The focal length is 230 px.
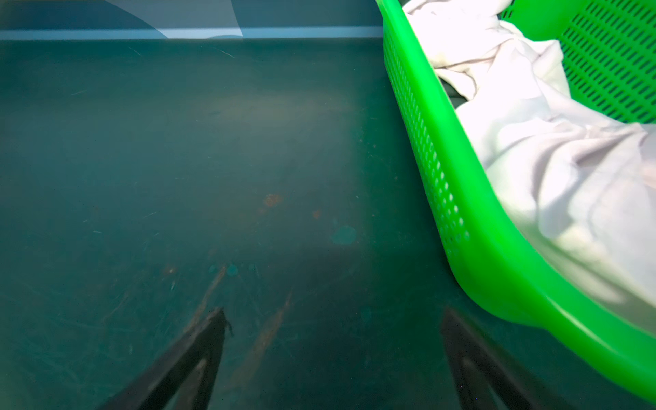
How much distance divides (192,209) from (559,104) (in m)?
0.329

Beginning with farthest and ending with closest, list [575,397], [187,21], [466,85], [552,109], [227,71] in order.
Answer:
[187,21] → [227,71] → [466,85] → [552,109] → [575,397]

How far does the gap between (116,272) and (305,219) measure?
0.456 ft

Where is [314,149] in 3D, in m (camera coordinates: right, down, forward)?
(-0.013, -0.043, 0.233)

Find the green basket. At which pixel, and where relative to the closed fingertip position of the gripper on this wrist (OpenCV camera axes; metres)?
(472, 219), offset (0.055, -0.042, -0.008)

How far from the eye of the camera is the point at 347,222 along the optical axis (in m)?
0.190

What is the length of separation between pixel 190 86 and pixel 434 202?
0.306 m

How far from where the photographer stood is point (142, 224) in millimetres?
185

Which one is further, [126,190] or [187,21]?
[187,21]

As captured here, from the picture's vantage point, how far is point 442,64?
248mm

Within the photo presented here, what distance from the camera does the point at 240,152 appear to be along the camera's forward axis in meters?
0.229

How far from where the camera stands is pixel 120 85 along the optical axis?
11.28 inches

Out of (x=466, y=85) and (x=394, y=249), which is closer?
(x=394, y=249)

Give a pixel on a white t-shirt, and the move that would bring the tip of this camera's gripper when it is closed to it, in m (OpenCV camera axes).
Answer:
[550, 160], offset (0.134, -0.070, 0.042)

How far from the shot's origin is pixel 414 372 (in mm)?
137

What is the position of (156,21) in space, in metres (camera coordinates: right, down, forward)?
(-0.249, -0.238, 0.335)

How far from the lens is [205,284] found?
16.1cm

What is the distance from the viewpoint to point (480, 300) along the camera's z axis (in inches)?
5.38

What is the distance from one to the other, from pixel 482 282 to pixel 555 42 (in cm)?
28.5
